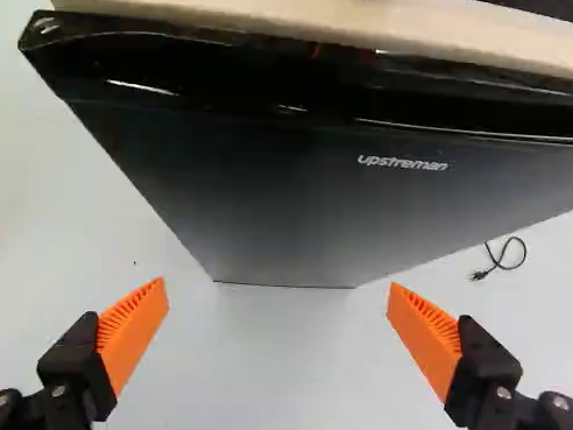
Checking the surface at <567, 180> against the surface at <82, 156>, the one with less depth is the surface at <567, 180>.
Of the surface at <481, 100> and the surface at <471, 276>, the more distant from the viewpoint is the surface at <471, 276>.
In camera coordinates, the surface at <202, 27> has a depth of 0.170 m.
